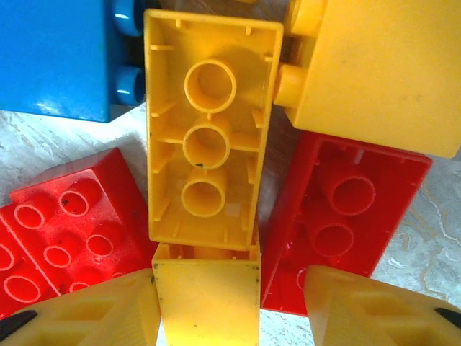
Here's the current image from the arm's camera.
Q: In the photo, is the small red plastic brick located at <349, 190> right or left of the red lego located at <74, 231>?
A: Right.
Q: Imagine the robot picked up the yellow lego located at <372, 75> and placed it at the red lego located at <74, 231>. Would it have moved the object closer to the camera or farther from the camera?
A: Farther.
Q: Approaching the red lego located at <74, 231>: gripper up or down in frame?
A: Up.
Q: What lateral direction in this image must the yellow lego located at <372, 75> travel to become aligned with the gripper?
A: Left.
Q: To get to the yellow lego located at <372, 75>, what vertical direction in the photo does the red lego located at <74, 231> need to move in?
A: Up.
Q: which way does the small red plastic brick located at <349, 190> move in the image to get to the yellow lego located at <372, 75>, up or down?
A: Up.
